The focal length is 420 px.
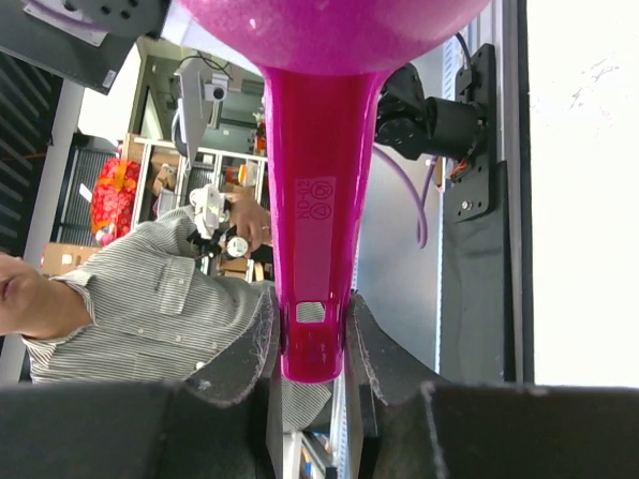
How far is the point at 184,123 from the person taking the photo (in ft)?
2.484

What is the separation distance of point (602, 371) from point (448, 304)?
212mm

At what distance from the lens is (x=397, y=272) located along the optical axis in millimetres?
669

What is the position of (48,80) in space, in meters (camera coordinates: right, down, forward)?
(-2.505, -1.469, 3.880)

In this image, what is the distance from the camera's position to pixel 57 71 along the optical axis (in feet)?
2.254

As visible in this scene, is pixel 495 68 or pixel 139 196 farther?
pixel 139 196

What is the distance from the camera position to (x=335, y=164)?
8.7cm

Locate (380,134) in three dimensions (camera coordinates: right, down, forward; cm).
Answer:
(6.3, -10.9, 43.6)

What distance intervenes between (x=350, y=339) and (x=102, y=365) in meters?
0.873

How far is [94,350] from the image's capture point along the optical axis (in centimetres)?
83.4

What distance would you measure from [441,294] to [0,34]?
776 mm

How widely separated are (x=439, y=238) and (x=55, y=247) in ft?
11.783

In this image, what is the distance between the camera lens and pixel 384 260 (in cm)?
73.0

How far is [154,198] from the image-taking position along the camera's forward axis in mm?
3638

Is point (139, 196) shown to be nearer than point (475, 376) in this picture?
No

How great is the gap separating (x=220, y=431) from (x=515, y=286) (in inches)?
15.74

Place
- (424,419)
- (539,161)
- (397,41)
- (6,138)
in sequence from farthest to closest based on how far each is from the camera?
(6,138) > (539,161) > (397,41) > (424,419)

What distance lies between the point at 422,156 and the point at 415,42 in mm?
571

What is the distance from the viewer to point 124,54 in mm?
751

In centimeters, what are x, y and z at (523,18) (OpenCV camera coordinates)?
(21.0, -22.7, 42.6)

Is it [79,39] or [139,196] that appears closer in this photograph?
[79,39]

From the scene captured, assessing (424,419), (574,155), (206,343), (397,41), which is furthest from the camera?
(206,343)

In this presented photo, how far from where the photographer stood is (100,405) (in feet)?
0.108
